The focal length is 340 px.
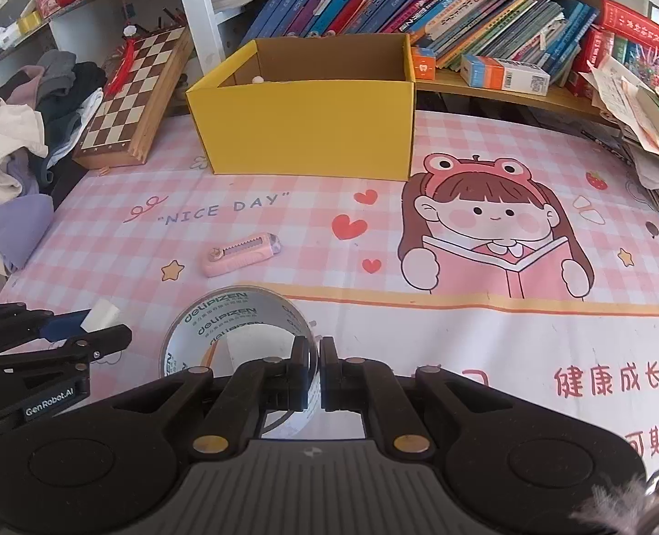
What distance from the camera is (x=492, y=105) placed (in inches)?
19.61

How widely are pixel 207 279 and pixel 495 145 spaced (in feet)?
1.30

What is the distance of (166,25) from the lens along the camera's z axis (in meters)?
0.59

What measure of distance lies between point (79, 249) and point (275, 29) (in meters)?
0.47

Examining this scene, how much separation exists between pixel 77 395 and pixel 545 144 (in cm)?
58.3

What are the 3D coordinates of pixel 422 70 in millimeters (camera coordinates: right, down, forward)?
(145, -299, 448)

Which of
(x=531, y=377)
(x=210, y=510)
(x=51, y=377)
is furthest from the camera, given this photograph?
(x=531, y=377)

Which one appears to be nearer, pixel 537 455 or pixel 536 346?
pixel 537 455

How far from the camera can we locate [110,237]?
1.155 ft

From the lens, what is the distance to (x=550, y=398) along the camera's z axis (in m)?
0.21

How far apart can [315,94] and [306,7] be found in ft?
0.98

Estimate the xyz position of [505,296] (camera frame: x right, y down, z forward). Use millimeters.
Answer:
(151, 25, 265)

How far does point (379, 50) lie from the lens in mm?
422

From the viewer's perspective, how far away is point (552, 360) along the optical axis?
22.4 centimetres

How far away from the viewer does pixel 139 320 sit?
0.28 metres

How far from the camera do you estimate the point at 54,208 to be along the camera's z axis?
1.334ft

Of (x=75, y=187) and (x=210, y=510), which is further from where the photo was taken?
(x=75, y=187)
